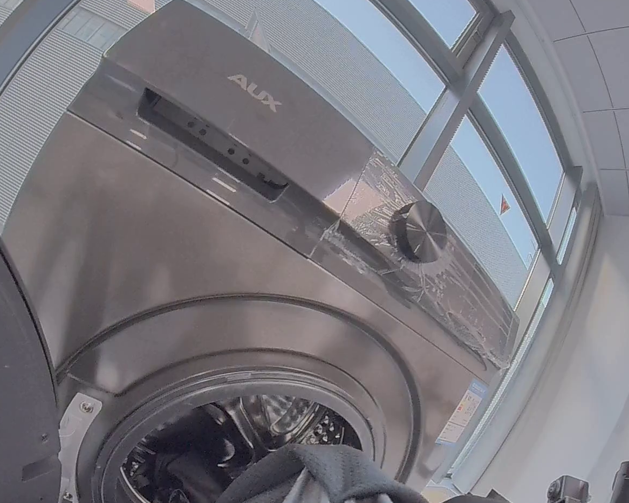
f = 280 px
**Range to pixel column 542, row 102? Round it.**
65 in

**please estimate depth for pixel column 101, row 389
Round it.**
7 in

**Which is at a greater distance from the camera, pixel column 452, row 311 or pixel column 224, row 90?**
Pixel column 452, row 311

**What's the depth of pixel column 436, row 229 in this frame? Round it.**
10 in

**Who's closer to the camera, pixel column 418, row 327 or pixel column 364, row 108?**
Pixel column 418, row 327

**Can you measure pixel column 452, row 311 to pixel column 436, row 229? Round it.**
4 in

